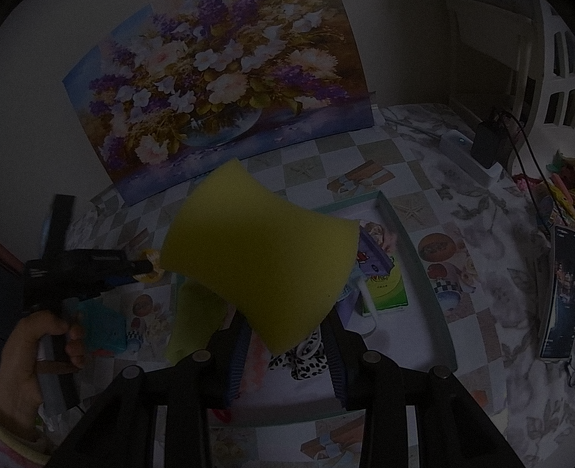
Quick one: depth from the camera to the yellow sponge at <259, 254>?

Roughly 4.2 inches

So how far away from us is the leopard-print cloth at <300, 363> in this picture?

Roughly 7.6 inches

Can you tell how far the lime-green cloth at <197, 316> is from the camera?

Roughly 9.4 inches

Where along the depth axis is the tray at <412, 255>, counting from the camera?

Roughly 9.4 inches

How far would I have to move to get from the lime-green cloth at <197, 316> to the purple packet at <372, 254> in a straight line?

Roughly 7.6 inches

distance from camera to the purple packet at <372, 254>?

Roughly 8.2 inches

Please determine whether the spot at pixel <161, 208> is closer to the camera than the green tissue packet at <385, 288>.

Nope

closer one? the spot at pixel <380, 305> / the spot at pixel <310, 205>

The spot at pixel <380, 305>

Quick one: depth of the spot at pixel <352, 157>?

Roughly 14.6 inches

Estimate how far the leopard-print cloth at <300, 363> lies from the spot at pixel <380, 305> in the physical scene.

Roughly 3.7 inches

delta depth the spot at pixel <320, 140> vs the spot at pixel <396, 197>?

Roughly 4.3 inches

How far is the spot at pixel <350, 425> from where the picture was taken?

Roughly 7.0 inches

